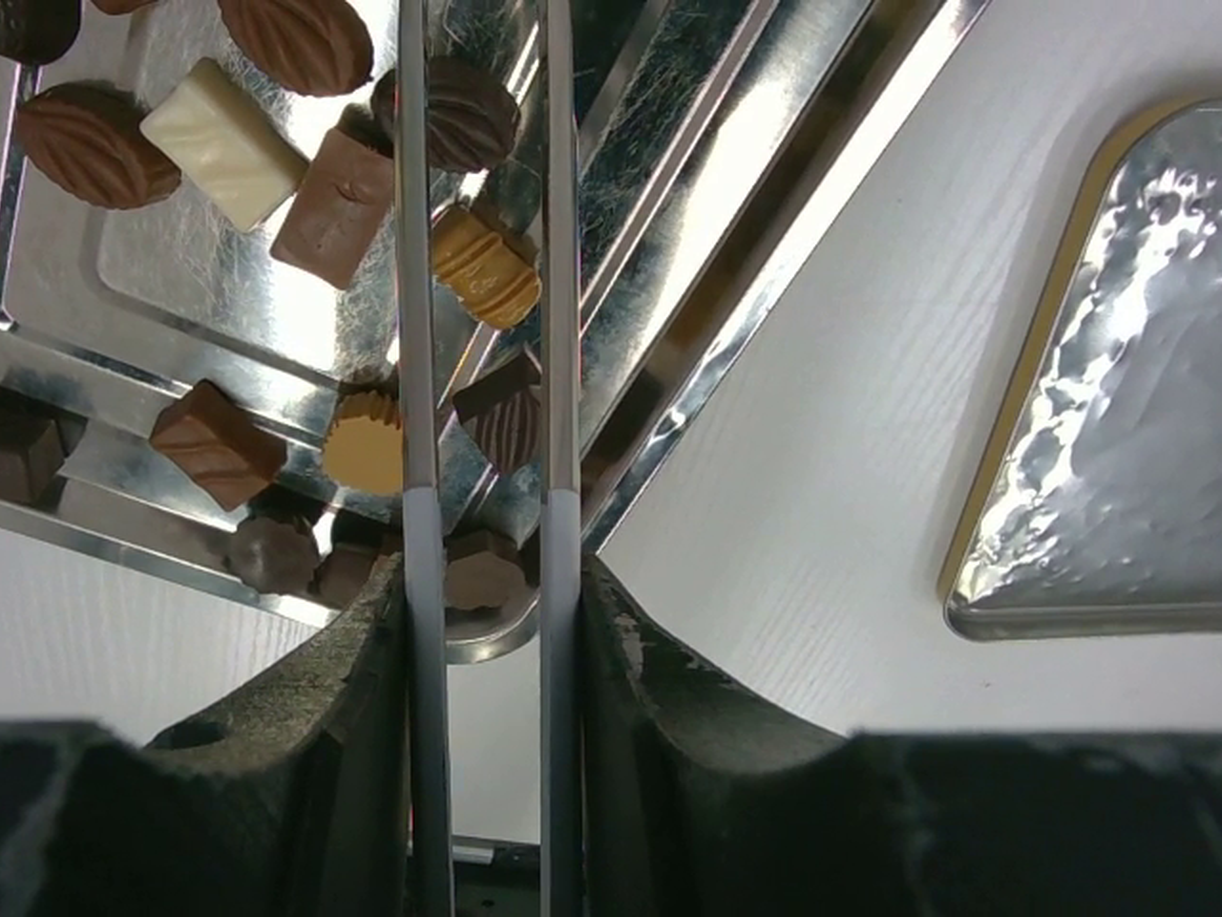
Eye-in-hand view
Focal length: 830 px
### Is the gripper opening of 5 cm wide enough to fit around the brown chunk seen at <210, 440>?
Yes.

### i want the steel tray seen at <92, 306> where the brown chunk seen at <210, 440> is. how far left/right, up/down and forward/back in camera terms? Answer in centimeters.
Right: 3.1 cm, down: 3.7 cm, forward: 0.7 cm.

